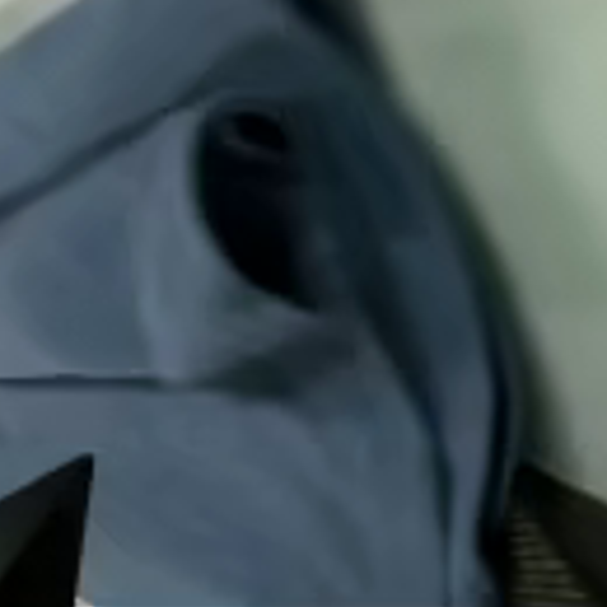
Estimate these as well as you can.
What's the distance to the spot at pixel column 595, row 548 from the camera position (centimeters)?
Depth: 15.6 centimeters.

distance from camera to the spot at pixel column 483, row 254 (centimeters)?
I'd estimate 16.0 centimeters.

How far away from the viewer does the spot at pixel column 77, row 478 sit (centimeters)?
Depth: 18.3 centimeters.

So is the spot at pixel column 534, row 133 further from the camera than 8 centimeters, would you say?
Yes.

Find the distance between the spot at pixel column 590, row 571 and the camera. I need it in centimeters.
15.5 centimeters or so.

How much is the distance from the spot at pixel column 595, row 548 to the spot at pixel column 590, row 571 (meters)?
I get 0.003 meters.

